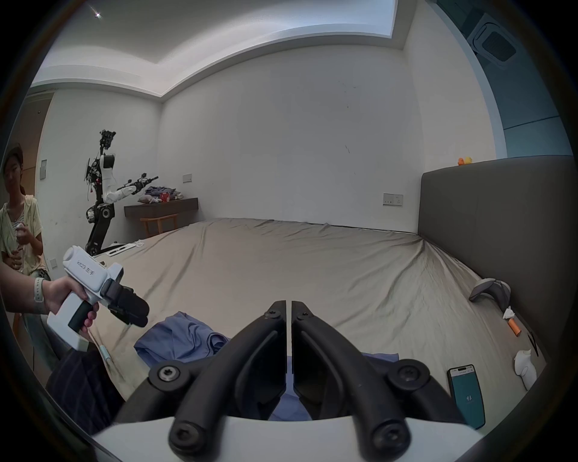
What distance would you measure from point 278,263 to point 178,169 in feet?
6.46

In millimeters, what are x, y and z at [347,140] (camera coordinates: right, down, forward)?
(474, -729, 1203)

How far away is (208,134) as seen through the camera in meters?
1.55

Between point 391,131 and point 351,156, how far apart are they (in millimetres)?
420

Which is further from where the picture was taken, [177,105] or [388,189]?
[177,105]

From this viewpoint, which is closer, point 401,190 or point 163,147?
point 401,190

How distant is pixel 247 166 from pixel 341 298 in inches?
56.55

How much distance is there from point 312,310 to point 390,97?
1.66 meters

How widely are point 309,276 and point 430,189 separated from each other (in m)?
1.09

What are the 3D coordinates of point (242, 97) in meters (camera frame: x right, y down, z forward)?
(-0.477, -1.364, 1.348)

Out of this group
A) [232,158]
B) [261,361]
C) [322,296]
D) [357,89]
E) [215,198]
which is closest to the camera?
[261,361]

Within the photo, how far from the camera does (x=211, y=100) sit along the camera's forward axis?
4.736ft

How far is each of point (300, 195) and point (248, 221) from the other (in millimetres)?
516

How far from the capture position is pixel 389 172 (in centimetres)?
116.1

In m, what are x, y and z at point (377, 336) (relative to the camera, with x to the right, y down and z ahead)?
(0.195, 0.232, 0.297)

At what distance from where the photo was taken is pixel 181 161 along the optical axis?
174.2 centimetres

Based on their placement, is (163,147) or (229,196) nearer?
(229,196)

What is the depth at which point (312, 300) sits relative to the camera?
448 millimetres

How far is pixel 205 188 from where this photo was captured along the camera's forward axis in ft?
5.61

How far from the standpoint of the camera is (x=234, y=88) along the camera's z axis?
1342mm

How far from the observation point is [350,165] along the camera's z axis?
1.25 metres

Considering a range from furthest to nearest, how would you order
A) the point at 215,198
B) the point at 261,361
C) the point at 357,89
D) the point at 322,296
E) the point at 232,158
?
the point at 215,198, the point at 232,158, the point at 357,89, the point at 322,296, the point at 261,361

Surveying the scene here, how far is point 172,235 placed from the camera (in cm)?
106.6
